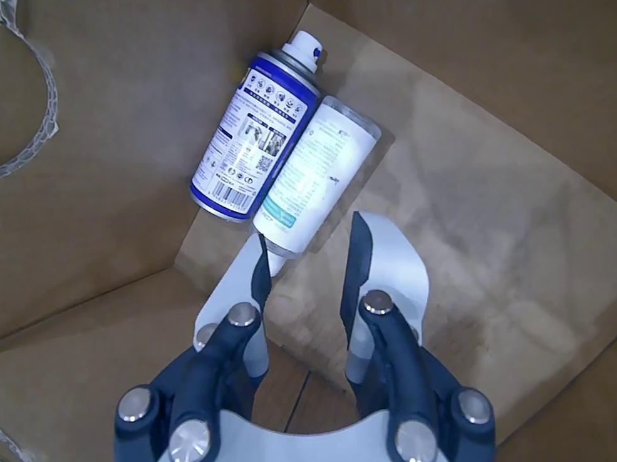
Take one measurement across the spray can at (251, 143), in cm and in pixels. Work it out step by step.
Actual size ≈ 12.8 cm
Endpoints: (213, 213), (311, 35)
Size in the image = √((311 − 213)² + (213 − 35)²) = 203 px
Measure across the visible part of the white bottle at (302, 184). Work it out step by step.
Actual size ≈ 4.1 cm
Endpoints: (281, 171), (333, 205)
Size in the image = √((333 − 281)² + (205 − 171)²) = 62 px
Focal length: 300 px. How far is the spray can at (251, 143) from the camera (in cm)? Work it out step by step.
Distance from the camera = focal length × actual size ÷ size in the image = 300 × 12.8 ÷ 203 = 18.9 cm
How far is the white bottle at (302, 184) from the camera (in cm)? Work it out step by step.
Distance from the camera = focal length × actual size ÷ size in the image = 300 × 4.1 ÷ 62 = 19.8 cm
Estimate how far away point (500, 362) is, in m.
0.206
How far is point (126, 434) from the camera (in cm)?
6.4
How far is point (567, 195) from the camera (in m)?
0.182
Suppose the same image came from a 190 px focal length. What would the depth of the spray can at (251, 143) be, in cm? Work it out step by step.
Distance from the camera = focal length × actual size ÷ size in the image = 190 × 12.8 ÷ 203 = 12.0 cm
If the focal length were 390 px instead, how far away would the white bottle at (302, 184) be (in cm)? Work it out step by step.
Distance from the camera = focal length × actual size ÷ size in the image = 390 × 4.1 ÷ 62 = 25.8 cm
